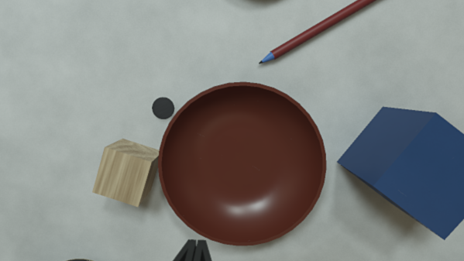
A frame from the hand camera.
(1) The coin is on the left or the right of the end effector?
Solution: left
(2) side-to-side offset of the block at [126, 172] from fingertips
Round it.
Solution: 7 centimetres to the left
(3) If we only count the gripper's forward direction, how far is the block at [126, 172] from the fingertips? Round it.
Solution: 11 centimetres
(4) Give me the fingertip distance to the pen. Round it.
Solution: 22 centimetres
